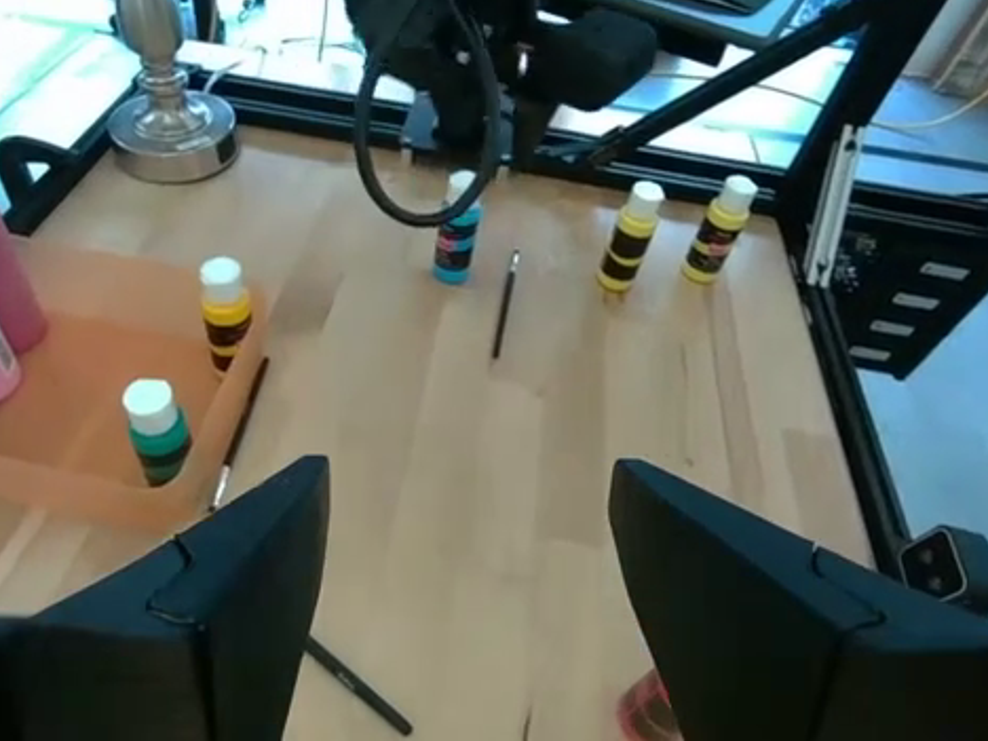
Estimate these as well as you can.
[request] what sideways move puts the gripper in line with the translucent orange tray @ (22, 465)?
a) left by 9.1 inches b) right by 9.1 inches
[reply] a) left by 9.1 inches
[request] how much further forward from the jaw tips to the translucent orange tray
a) 9.9 inches b) 5.1 inches
[reply] a) 9.9 inches
